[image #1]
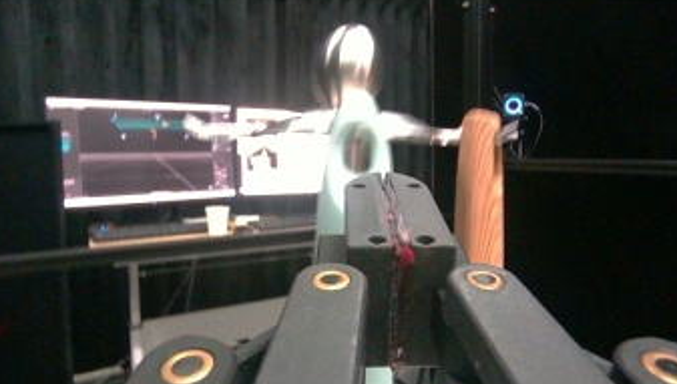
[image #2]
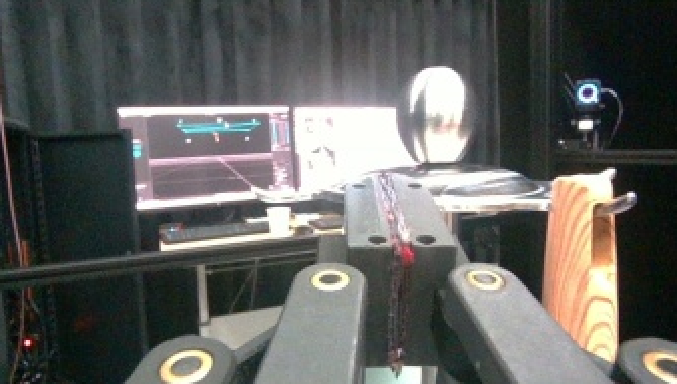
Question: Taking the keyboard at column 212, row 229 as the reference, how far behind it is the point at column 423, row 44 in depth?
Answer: 0.88 m

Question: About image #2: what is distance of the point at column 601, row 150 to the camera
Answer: 1.33 m

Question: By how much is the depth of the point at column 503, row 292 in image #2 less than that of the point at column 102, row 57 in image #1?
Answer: 1.71 m

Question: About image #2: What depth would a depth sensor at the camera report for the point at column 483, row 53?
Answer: 2.46 m

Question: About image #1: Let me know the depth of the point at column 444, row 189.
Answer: 1.55 m

